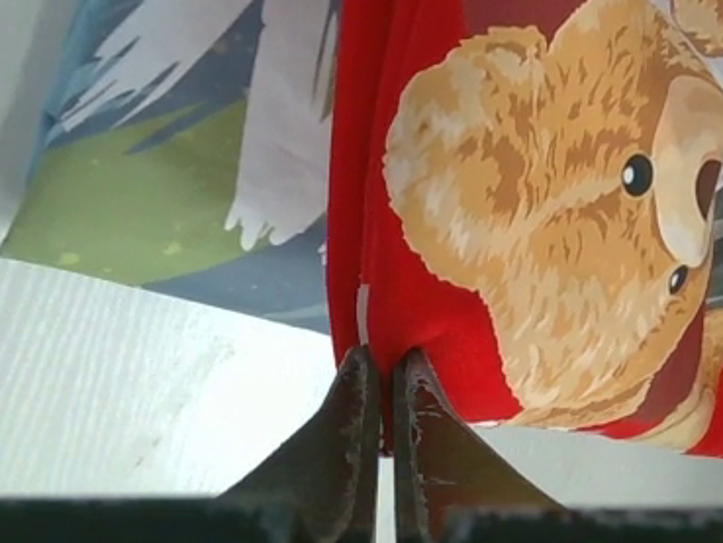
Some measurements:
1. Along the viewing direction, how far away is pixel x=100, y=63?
Roughly 15.4 cm
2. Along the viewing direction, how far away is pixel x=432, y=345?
Roughly 14.7 cm
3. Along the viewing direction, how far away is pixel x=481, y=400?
Roughly 16.0 cm
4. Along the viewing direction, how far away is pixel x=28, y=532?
Roughly 3.4 cm
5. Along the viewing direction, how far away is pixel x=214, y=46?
Roughly 16.1 cm
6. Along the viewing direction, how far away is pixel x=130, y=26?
Roughly 15.5 cm
